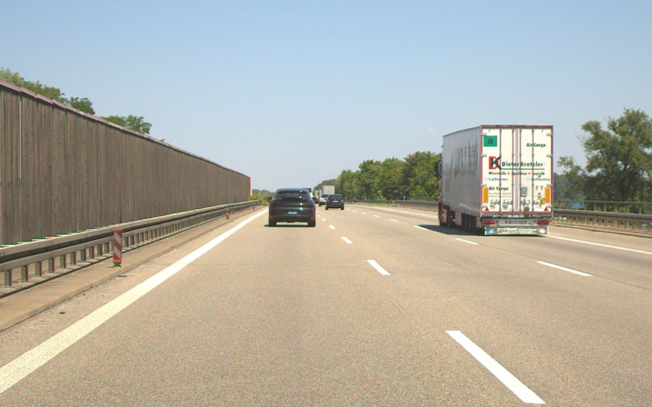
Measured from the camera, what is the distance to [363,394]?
11852 millimetres

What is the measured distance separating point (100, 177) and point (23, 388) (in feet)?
90.3

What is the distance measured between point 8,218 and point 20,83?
2733mm

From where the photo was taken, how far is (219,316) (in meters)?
19.1

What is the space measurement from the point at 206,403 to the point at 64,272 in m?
15.2

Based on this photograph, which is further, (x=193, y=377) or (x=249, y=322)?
(x=249, y=322)

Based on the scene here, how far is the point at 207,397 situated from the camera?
11642mm

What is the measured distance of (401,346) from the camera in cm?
1566

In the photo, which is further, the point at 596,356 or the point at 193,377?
the point at 596,356

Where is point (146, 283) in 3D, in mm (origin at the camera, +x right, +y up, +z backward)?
(-2864, -1275, -25273)

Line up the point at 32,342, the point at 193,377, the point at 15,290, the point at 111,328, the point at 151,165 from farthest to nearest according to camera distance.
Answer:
the point at 151,165, the point at 15,290, the point at 111,328, the point at 32,342, the point at 193,377

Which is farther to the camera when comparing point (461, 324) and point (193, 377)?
point (461, 324)

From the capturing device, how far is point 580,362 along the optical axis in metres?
14.2

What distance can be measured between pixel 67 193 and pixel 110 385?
22.1m

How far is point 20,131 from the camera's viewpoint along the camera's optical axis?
28.5 meters

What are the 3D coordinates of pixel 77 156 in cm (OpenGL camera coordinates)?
(-557, 105, -3544)

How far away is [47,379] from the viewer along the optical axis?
41.5 feet

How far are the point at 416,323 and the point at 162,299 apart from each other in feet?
15.8

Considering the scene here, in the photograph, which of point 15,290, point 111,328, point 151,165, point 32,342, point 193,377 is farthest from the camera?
point 151,165

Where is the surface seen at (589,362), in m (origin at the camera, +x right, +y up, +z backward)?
(2.37, -1.42, -14.18)

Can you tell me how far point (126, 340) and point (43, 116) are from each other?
15.8m

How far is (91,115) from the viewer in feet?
124

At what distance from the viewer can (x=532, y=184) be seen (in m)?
55.1
